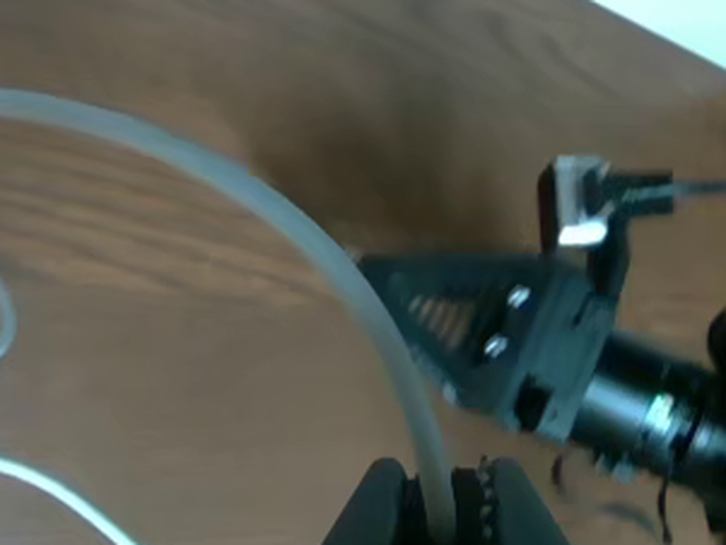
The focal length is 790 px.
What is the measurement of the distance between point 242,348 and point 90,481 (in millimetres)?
113

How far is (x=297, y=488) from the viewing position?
0.51 m

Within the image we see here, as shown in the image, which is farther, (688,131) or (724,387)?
(688,131)

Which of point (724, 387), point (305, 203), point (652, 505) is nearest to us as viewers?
point (724, 387)

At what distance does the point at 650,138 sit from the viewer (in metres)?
0.81

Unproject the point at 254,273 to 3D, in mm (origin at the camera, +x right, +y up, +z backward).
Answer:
(-68, 0, -515)

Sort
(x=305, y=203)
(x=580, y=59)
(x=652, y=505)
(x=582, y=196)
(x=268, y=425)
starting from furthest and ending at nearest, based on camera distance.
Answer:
1. (x=580, y=59)
2. (x=652, y=505)
3. (x=305, y=203)
4. (x=268, y=425)
5. (x=582, y=196)

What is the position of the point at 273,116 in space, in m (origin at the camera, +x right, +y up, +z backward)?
(-0.060, 0.107, -0.542)

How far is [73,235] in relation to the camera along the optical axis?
453mm

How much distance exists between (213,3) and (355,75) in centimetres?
11.7

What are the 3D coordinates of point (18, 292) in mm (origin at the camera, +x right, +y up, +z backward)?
(-179, -10, -433)

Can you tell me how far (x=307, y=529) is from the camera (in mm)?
506

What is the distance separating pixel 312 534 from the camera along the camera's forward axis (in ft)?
1.67

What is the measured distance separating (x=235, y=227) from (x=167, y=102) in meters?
0.09

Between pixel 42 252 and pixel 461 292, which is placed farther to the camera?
pixel 42 252

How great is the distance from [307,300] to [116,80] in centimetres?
18.1

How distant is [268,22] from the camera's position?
1.812 feet

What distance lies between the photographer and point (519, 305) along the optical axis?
0.29 metres

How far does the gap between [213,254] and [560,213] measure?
0.784 ft

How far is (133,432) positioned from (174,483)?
38 millimetres

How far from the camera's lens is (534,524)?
2.93 inches

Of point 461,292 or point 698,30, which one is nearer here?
point 461,292

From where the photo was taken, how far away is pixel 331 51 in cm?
57.9
